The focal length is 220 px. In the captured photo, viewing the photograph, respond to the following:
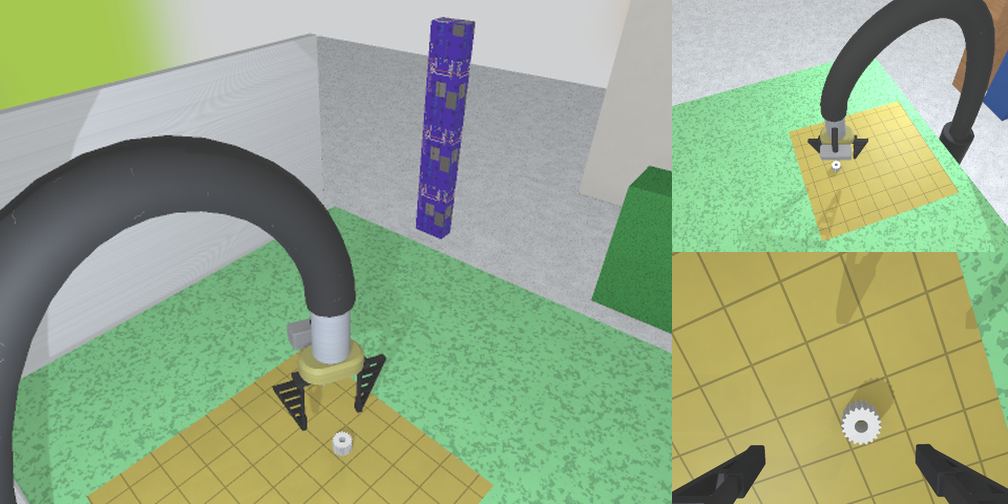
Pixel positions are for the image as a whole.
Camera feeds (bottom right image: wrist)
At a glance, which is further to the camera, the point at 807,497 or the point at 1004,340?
the point at 807,497

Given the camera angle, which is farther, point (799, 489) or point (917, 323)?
point (799, 489)

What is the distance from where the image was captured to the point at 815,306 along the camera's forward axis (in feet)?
0.477

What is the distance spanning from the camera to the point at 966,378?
0.150 meters

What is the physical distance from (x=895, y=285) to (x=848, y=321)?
38 mm

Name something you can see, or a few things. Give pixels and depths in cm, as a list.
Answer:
- gear (862, 427): 15.0 cm

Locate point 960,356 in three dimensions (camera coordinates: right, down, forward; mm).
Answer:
(83, -15, 148)

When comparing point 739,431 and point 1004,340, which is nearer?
point 1004,340

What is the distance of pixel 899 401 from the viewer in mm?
155

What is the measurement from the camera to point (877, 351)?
149 millimetres

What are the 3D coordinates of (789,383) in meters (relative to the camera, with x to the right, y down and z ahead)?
(-0.037, 0.004, 0.156)

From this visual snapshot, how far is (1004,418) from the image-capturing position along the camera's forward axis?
0.507ft

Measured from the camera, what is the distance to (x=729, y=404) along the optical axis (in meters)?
0.161

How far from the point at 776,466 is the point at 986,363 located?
172 mm

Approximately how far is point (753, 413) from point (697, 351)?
60mm

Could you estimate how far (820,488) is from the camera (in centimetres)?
17.1

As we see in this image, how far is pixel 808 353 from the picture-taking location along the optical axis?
152 mm

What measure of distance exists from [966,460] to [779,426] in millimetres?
143
